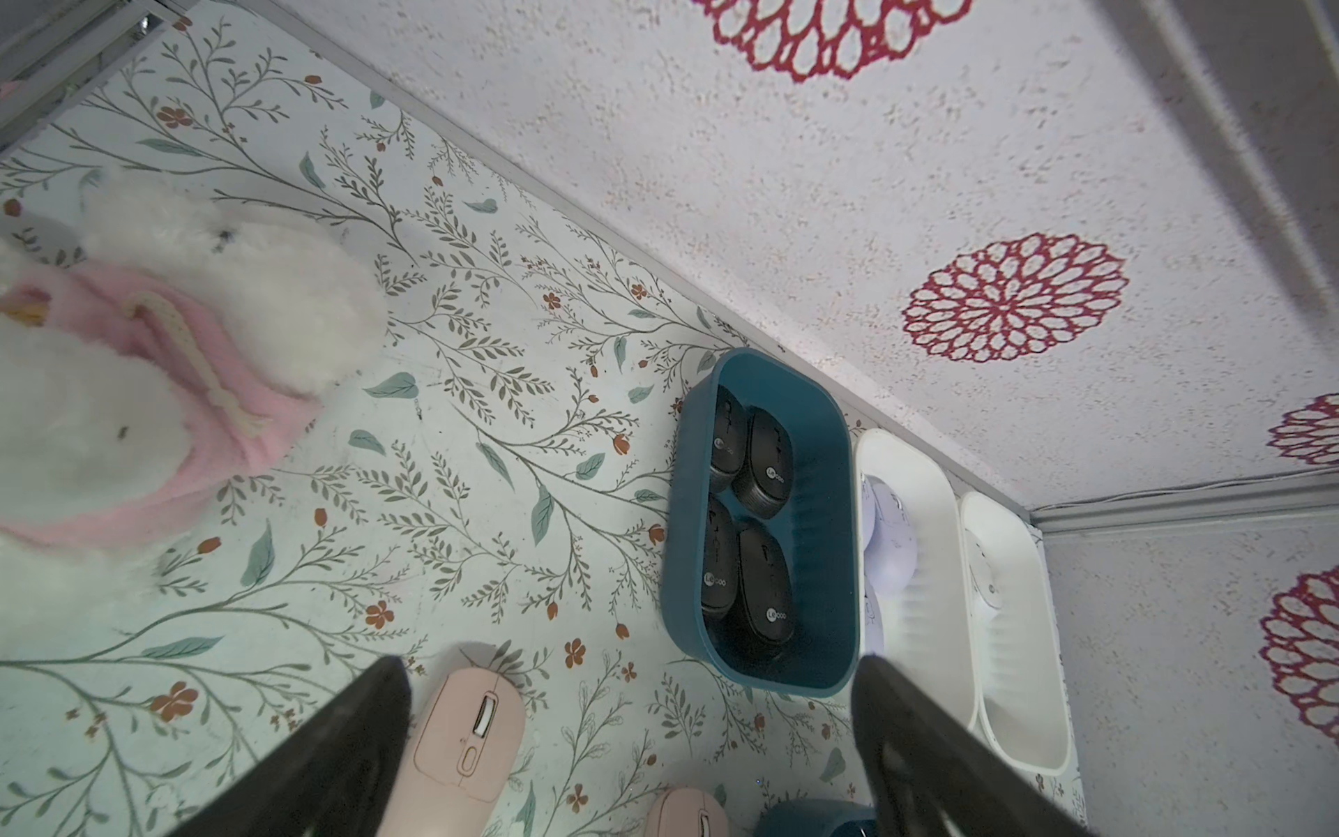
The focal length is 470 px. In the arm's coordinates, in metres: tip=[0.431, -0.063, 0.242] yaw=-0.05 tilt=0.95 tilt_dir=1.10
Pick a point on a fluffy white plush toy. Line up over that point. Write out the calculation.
Fluffy white plush toy: pixel (174, 350)
Where the gripper would land: (448, 632)
Offset right in the picture ≈ -0.131 m
Offset up in the picture ≈ 0.101 m
Picture right, in the arm's axes = (cos(yaw), sin(yaw)) = (cos(-0.05), sin(-0.05)) = (0.999, -0.050)
Picture up, in the arm's axes = (-sin(yaw), cos(yaw)) = (0.050, 0.999)
Move = offset right * picture right + offset up * picture up = -0.131 * (0.999, -0.050) + 0.101 * (0.050, 0.999) = (-0.126, 0.107) m
New position = tip + move = (0.431, -0.063) + (-0.126, 0.107) = (0.305, 0.044) m
Distance to move = sqrt((-0.126)^2 + 0.107^2) = 0.165 m
Lined up already (within 0.02 m)? 0.165 >= 0.02, so no
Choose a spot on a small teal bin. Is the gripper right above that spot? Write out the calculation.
Small teal bin: pixel (811, 527)
Where the gripper would land: (448, 632)
Offset right in the picture ≈ 0.305 m
Offset up in the picture ≈ 0.077 m
Picture right, in the arm's axes = (cos(yaw), sin(yaw)) = (cos(-0.05), sin(-0.05)) = (0.999, -0.050)
Picture up, in the arm's axes = (-sin(yaw), cos(yaw)) = (0.050, 0.999)
Move = offset right * picture right + offset up * picture up = 0.305 * (0.999, -0.050) + 0.077 * (0.050, 0.999) = (0.309, 0.062) m
New position = tip + move = (0.431, -0.063) + (0.309, 0.062) = (0.740, -0.001) m
Distance to move = sqrt(0.309^2 + 0.062^2) = 0.315 m
Lined up (within 0.02 m)? 0.315 >= 0.02, so no
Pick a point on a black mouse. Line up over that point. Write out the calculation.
Black mouse: pixel (764, 480)
Where the gripper would land: (448, 632)
Offset right in the picture ≈ 0.249 m
Offset up in the picture ≈ 0.113 m
Picture right, in the arm's axes = (cos(yaw), sin(yaw)) = (cos(-0.05), sin(-0.05)) = (0.999, -0.050)
Picture up, in the arm's axes = (-sin(yaw), cos(yaw)) = (0.050, 0.999)
Move = offset right * picture right + offset up * picture up = 0.249 * (0.999, -0.050) + 0.113 * (0.050, 0.999) = (0.254, 0.100) m
New position = tip + move = (0.431, -0.063) + (0.254, 0.100) = (0.685, 0.037) m
Distance to move = sqrt(0.254^2 + 0.100^2) = 0.273 m
Lined up already (within 0.02 m)? 0.273 >= 0.02, so no
